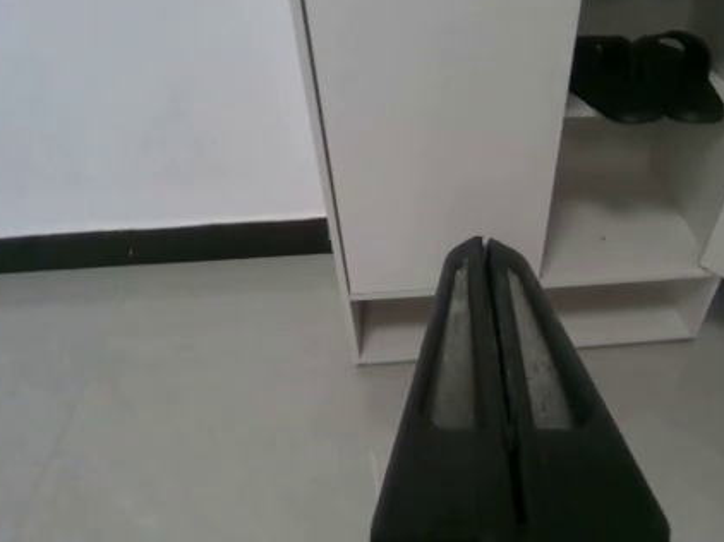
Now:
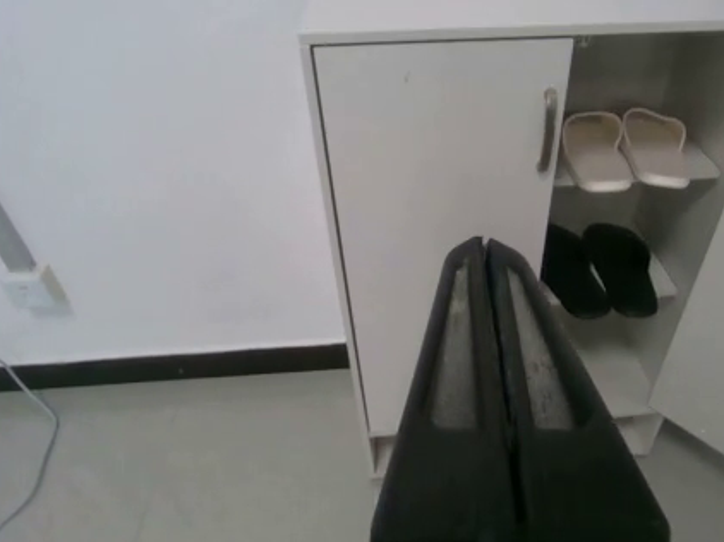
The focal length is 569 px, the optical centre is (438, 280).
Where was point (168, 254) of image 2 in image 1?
[102, 83]
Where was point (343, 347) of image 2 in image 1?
[324, 221]
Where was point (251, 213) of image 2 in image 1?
[201, 21]
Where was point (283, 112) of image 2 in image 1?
out of view
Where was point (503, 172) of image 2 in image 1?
out of view
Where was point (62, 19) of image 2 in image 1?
out of view
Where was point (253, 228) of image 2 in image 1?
[205, 46]
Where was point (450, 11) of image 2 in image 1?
out of view
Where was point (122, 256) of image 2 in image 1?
[44, 85]
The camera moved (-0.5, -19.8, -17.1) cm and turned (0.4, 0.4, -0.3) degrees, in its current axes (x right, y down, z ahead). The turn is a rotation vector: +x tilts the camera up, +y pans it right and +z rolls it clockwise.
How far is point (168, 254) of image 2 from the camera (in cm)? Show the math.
In image 1: (102, 83)
Lens distortion: small
Corrected for the turn = (102, 83) rotated by (-0.4, -0.4, 0.3) degrees = (98, 85)
Shift in y = 85 - 254 = -169 px
Pixels from centre = 85 - 280 = -195 px
Depth = (focal length · move down - pixels from centre · move ahead) / shift = (569 · (-19.8) - (-195) · (-17.1)) / (-169) = (-11266.2 - 3334.5) / (-169) = -14600.7 / (-169) = 86.4 cm
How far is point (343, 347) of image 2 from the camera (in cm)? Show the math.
In image 1: (324, 221)
Lens distortion: small
Corrected for the turn = (324, 221) rotated by (-0.4, -0.4, 0.3) degrees = (320, 224)
Shift in y = 224 - 347 = -123 px
Pixels from centre = 224 - 280 = -56 px
Depth = (focal length · move down - pixels from centre · move ahead) / shift = (569 · (-19.8) - (-56) · (-17.1)) / (-123) = (-11266.2 - 957.6) / (-123) = -12223.8 / (-123) = 99.4 cm
